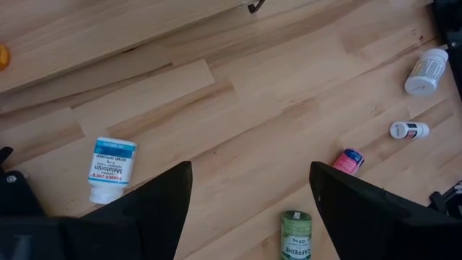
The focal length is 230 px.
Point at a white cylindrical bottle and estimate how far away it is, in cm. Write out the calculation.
Position in the image: (110, 174)
Edges: (90, 167), (129, 175)
Apparent span = √((129 - 90)² + (175 - 167)²) = 40 px
Actual span ≈ 4.8 cm
Distance from the camera = focal length × actual span / apparent span = 230 × 4.8 / 40 = 27.6 cm
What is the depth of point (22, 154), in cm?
30.3
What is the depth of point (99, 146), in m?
0.296
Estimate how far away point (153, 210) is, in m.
0.064
